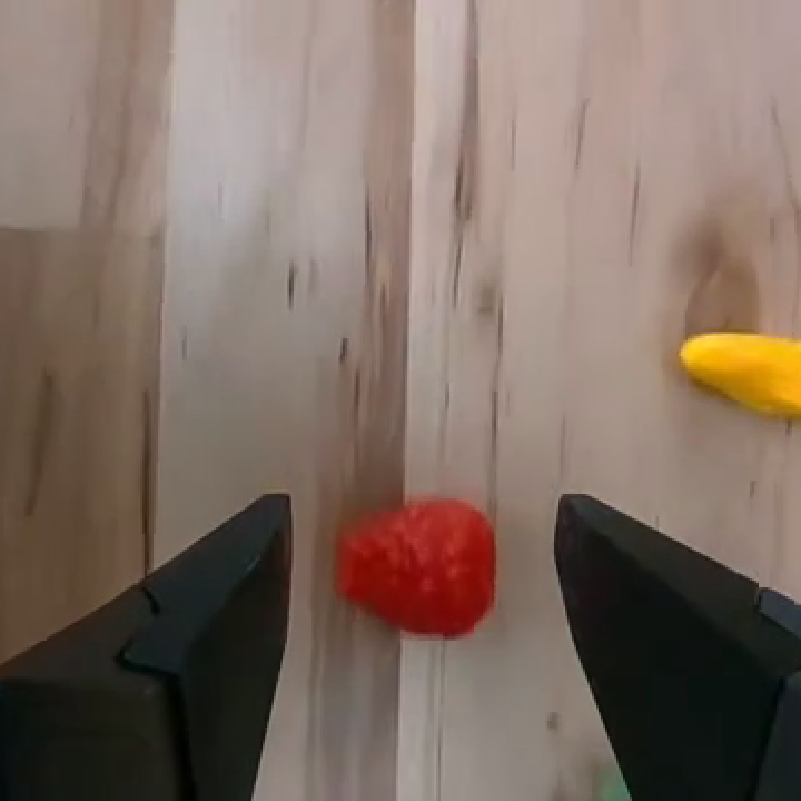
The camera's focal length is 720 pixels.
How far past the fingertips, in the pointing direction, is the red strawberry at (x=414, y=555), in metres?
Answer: 0.008 metres.
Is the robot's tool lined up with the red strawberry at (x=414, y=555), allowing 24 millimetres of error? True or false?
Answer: True.
